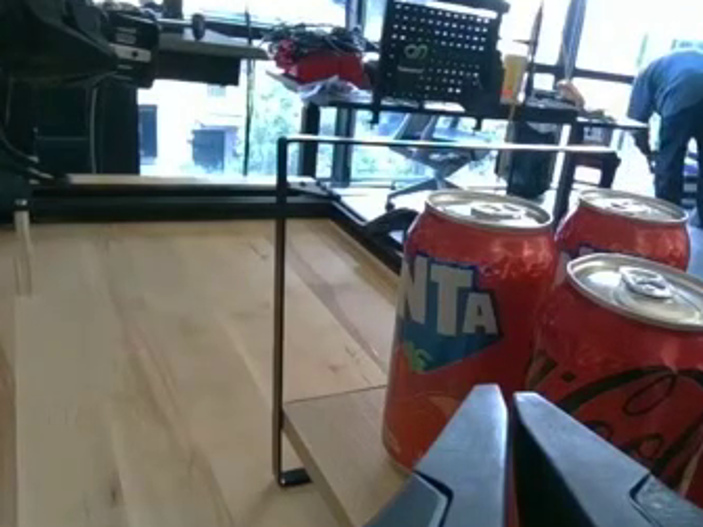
closest between the spot at pixel (490, 364) and the spot at pixel (95, 469)	spot at pixel (490, 364)
lens-to-spot at pixel (44, 373) distance (inches)	17.8
estimated 3D distance, the spot at pixel (524, 243) to the spot at pixel (193, 187) (inches)	25.1
